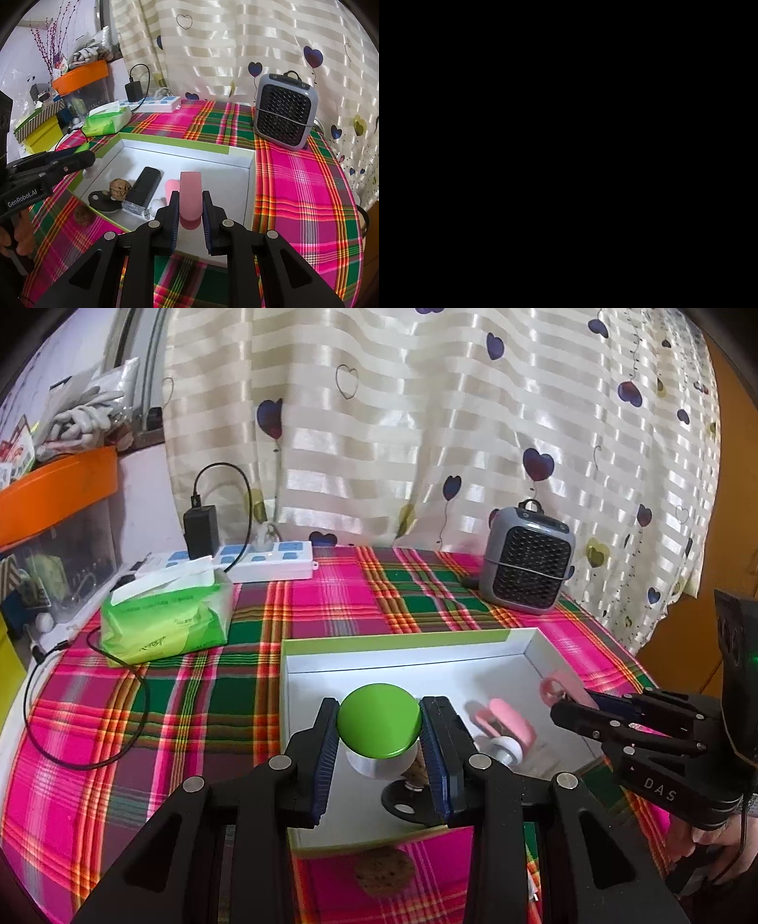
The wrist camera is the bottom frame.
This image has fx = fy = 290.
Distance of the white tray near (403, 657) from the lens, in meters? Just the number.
0.244
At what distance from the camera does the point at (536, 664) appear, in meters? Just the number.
0.266
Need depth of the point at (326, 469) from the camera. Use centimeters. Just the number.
37.9
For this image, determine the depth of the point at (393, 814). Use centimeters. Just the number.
12.0
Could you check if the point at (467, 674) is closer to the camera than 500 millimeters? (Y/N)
Y
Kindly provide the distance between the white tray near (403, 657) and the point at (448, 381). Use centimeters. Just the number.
39.2
